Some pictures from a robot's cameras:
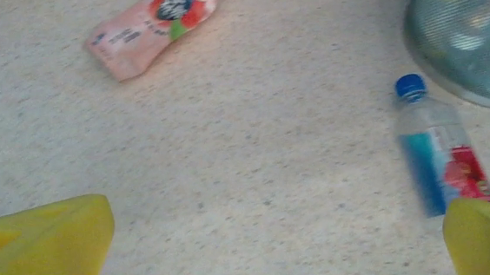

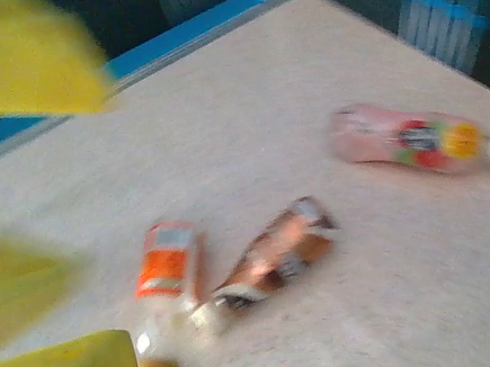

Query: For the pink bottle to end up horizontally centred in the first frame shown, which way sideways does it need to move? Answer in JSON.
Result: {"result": "right"}
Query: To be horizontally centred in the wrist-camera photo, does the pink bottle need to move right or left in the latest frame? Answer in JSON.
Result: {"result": "left"}
